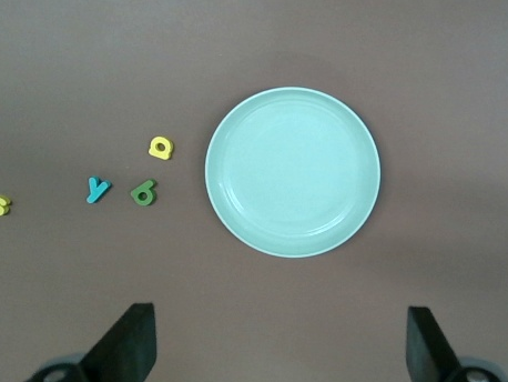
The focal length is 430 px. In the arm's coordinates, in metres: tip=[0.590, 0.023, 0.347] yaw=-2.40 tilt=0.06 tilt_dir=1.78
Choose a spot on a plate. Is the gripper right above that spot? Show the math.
Plate: pixel (292, 166)
Going straight down, the gripper lands at: (310, 160)
Error right in the image ≈ -0.022 m
Error up in the image ≈ -0.007 m
Image right, in the arm's axes = (cos(yaw), sin(yaw)) = (cos(-2.40), sin(-2.40)) = (-0.737, -0.675)
Image up, in the arm's axes = (-sin(yaw), cos(yaw)) = (0.675, -0.737)
Move = error right × image right + error up × image up = -0.022 × (-0.737, -0.675) + (-0.007) × (0.675, -0.737) = (0.011, 0.020) m
Goal = tip + move = (0.590, 0.023) + (0.011, 0.020) = (0.601, 0.043) m
Length of the move = √(0.011² + 0.020²) = 0.023 m
Lined up (within 0.02 m)? 0.023 ≥ 0.02, so no
